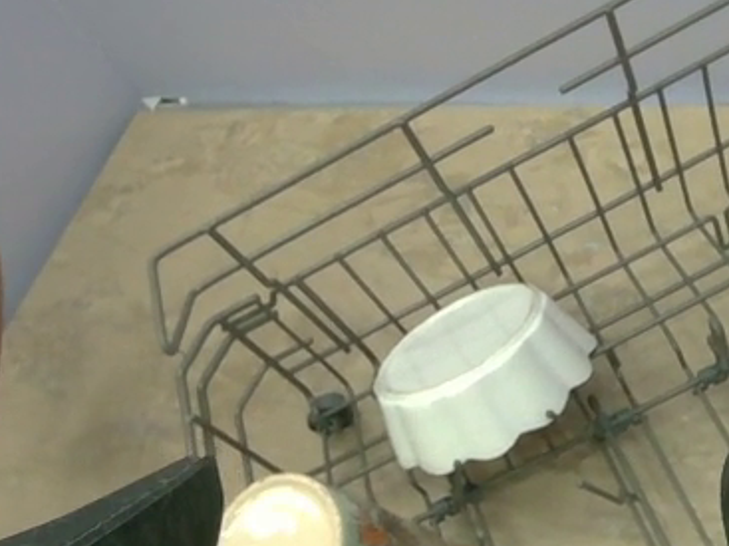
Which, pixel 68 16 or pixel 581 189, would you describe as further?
pixel 68 16

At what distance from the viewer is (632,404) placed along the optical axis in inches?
20.83

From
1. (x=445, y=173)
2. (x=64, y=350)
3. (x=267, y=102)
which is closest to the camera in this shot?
(x=445, y=173)

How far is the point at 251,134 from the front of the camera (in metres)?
0.891

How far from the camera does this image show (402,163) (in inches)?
30.44

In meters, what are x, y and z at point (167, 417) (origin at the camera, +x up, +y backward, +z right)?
(-0.118, -0.732, -0.157)

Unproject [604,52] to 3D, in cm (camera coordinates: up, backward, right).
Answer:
(17.9, -67.7, 19.5)

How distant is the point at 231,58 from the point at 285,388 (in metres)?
0.369

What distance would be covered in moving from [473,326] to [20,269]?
565 mm

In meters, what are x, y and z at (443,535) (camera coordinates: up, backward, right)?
(-0.164, -0.543, 0.051)

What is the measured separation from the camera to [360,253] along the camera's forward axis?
0.736 metres

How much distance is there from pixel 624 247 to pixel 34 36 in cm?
62.9

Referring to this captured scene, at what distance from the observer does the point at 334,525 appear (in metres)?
0.413

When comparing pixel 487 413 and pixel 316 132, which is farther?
pixel 316 132

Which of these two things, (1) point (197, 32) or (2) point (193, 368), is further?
(1) point (197, 32)

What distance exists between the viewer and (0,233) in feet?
2.917

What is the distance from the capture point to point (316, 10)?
2.542 feet

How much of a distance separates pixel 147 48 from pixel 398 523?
63.0 centimetres

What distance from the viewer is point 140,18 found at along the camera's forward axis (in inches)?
35.07

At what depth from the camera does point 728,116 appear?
0.650 metres

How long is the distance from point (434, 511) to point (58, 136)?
1.978 feet

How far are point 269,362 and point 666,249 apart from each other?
11.13 inches

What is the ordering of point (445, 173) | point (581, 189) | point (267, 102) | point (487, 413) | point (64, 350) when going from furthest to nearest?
point (267, 102) > point (64, 350) > point (445, 173) > point (581, 189) > point (487, 413)
